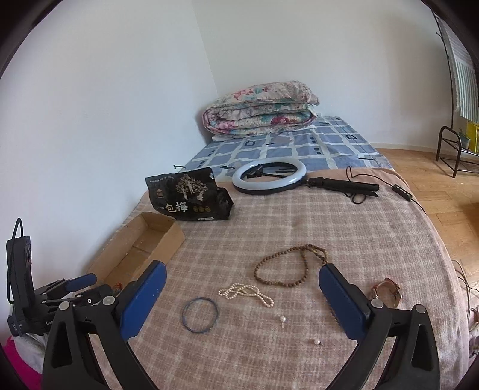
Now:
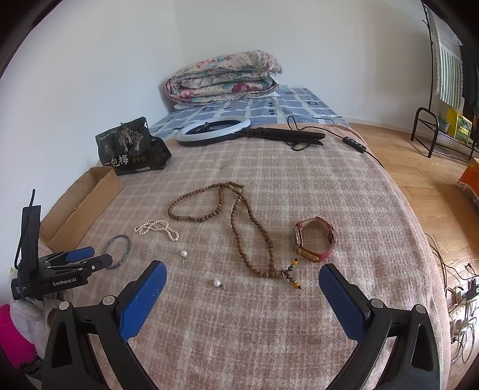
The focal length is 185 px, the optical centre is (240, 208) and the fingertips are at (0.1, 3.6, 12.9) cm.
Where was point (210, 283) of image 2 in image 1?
[310, 342]
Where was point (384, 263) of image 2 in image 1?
[429, 308]
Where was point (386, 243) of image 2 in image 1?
[431, 291]
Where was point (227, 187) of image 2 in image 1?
[308, 249]
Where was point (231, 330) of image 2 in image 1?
[330, 375]
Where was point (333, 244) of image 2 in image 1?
[399, 299]
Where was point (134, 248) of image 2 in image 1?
[224, 314]
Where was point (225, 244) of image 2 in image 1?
[319, 307]
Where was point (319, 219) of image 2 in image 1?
[389, 280]
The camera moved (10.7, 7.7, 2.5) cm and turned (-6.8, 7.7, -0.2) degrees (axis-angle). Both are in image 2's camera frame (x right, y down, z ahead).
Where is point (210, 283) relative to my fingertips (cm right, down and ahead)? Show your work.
Same point in image 1: (310, 342)
Lens distortion: too large to triangulate
Estimated depth ≈ 20.6 cm
Right of the camera ≈ -3.6 cm
Down from the camera ≈ 9.0 cm
Offset = (right, down, depth) − fingertips = (-3.6, 9.0, 20.6) − (0.1, 3.6, 12.9) = (-3.7, 5.4, 7.7) cm
Would closing now pinch that exact spot? no
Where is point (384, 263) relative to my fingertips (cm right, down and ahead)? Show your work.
Same point in image 1: (429, 308)
Lens distortion: too large to triangulate
Estimated depth ≈ 17.8 cm
Right of the camera ≈ 18.7 cm
Down from the camera ≈ 7.1 cm
Offset = (right, down, depth) − fingertips = (18.7, 7.1, 17.8) − (0.1, 3.6, 12.9) = (18.6, 3.5, 4.9) cm
Would closing now pinch that exact spot? no
